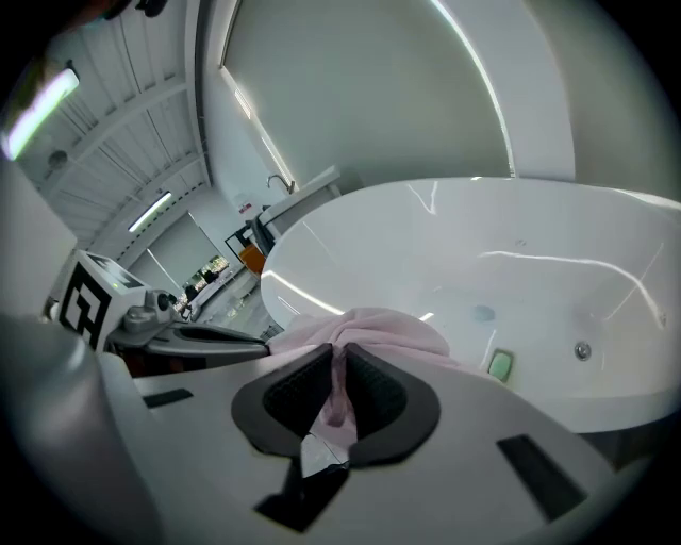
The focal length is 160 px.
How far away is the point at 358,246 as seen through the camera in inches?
25.82

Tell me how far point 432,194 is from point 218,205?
5.233 metres

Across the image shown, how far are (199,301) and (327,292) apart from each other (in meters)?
5.307

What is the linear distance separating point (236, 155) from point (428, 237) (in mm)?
2205

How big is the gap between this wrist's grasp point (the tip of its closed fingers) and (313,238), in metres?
0.519

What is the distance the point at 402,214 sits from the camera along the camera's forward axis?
0.638 metres

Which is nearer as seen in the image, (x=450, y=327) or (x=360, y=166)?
(x=450, y=327)

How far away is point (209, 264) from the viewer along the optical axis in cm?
404.8

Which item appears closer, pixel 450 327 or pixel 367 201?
pixel 450 327

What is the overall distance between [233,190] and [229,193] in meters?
0.605

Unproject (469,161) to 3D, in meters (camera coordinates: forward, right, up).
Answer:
(0.494, 0.545, 0.452)

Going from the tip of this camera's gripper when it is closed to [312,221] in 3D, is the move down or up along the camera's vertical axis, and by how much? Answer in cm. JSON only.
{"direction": "up", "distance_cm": 24.3}

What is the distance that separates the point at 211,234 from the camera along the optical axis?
3.832m

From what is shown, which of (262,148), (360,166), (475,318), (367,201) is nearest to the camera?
(475,318)

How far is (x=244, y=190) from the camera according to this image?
80.70 inches

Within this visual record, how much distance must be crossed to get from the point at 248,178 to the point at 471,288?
7.754 feet

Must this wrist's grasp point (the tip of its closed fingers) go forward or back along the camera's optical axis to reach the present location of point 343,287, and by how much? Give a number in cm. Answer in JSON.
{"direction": "forward", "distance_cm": 47.4}

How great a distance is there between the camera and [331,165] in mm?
1021

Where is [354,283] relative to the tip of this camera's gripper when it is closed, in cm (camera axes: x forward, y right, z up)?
(51.5, 6.3, -0.7)

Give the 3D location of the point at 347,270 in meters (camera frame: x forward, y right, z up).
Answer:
(0.616, 0.027, -0.010)

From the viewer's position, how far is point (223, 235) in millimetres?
4030

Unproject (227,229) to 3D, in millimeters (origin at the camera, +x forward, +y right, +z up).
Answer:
(4030, -3272, 1124)

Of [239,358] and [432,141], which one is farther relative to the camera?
[432,141]

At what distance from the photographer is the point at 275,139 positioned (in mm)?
1162

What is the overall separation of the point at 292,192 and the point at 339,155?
1.553 feet

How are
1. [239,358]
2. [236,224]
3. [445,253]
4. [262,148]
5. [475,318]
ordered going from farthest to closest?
1. [236,224]
2. [262,148]
3. [445,253]
4. [475,318]
5. [239,358]

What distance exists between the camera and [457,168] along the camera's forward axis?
1.819 feet
